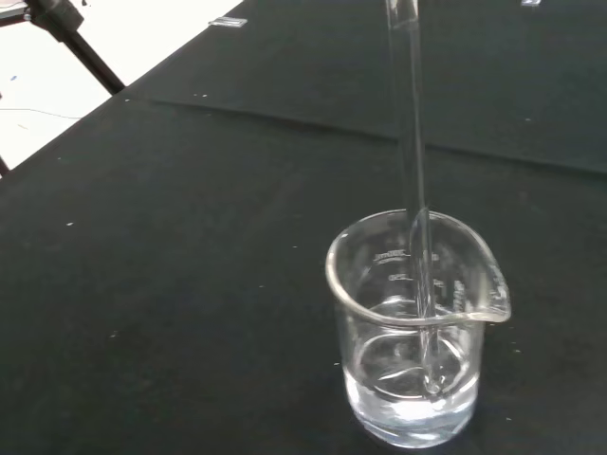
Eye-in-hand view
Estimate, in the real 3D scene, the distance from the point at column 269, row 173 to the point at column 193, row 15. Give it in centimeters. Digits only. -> 236.0
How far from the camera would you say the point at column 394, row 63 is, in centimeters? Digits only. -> 55.9
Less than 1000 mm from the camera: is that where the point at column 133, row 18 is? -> no
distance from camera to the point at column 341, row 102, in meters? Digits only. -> 0.526
